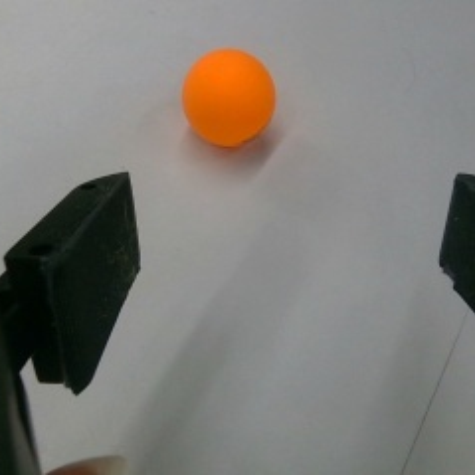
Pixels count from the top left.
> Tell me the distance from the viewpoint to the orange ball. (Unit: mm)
170 mm.
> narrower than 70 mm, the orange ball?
Yes.
